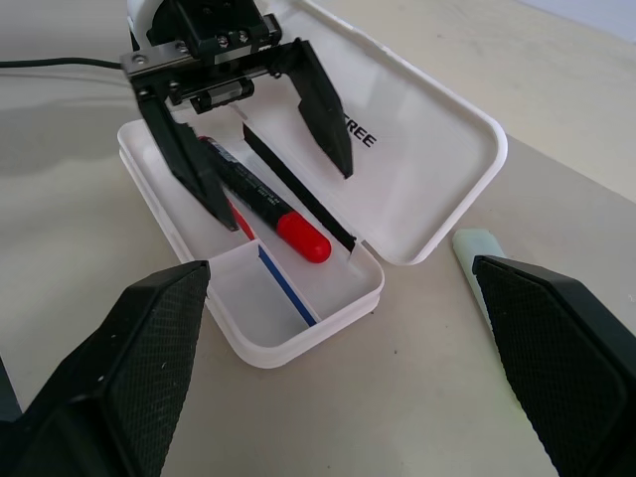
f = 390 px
How far away from the viewer does the surface at (454,52) sit? In metres, please. Return JSON. Answer: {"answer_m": 0.443}
How distant is the surface at (461,117) from the surface at (263,223)? In metres, please. Return JSON. Answer: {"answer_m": 0.127}
How far from the camera would you say the surface at (461,117) is? In metres, please. Return JSON. Answer: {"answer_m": 0.191}
